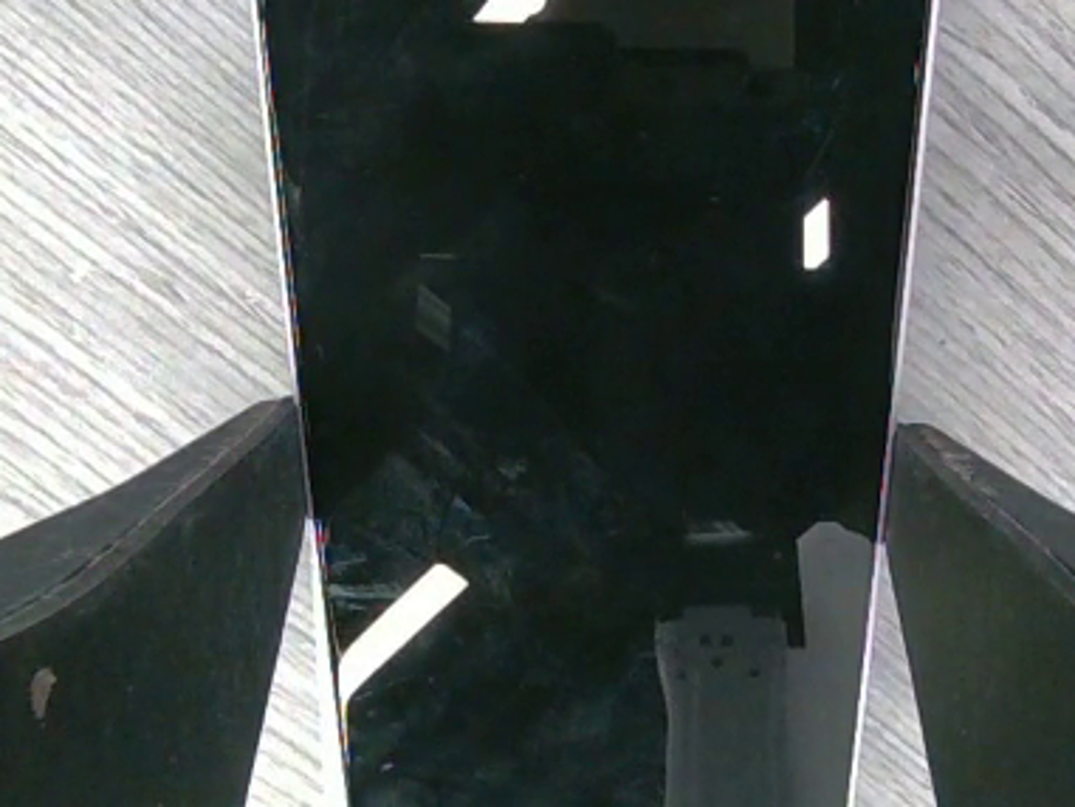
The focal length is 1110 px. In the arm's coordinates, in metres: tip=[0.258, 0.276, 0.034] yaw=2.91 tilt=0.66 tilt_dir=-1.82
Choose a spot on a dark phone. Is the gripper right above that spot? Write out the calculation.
Dark phone: pixel (599, 40)
Going straight down, the gripper lands at: (593, 448)
Error right in the image ≈ 0.000 m
Error up in the image ≈ 0.053 m
Image right, in the arm's axes = (cos(yaw), sin(yaw)) = (cos(2.91), sin(2.91)) = (-0.973, 0.230)
Image up, in the arm's axes = (-sin(yaw), cos(yaw)) = (-0.230, -0.973)
Move = error right × image right + error up × image up = 0.000 × (-0.973, 0.230) + 0.053 × (-0.230, -0.973) = (-0.012, -0.052) m
Goal = tip + move = (0.258, 0.276) + (-0.012, -0.052) = (0.246, 0.224) m
Distance to move = √((-0.012)² + (-0.052)²) = 0.053 m
Lined up (within 0.02 m)? 0.053 ≥ 0.02, so no
